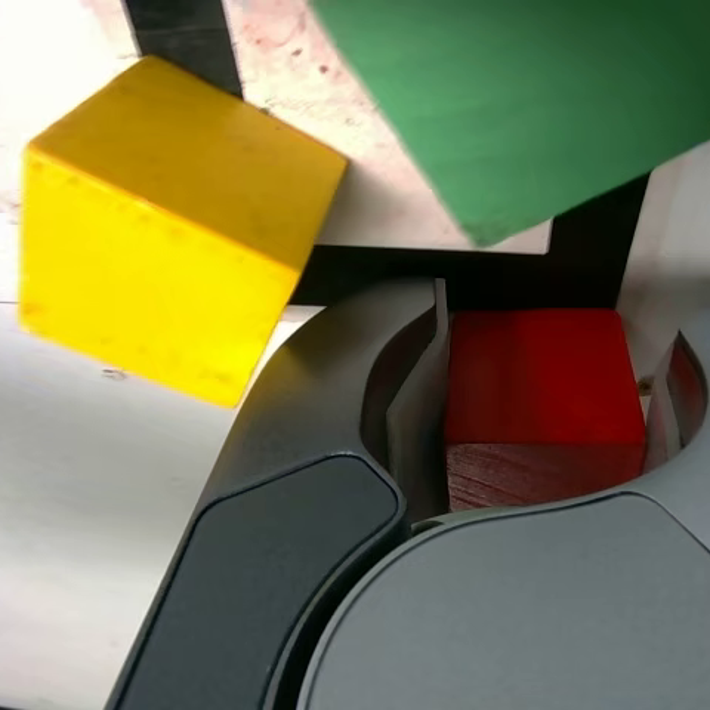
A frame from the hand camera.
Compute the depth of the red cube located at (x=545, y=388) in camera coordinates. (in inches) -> 4.4 in
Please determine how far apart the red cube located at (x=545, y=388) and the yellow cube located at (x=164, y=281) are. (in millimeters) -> 70 mm
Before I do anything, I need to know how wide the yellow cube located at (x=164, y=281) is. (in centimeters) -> 4.0 cm
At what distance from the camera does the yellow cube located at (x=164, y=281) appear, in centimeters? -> 8.8 cm
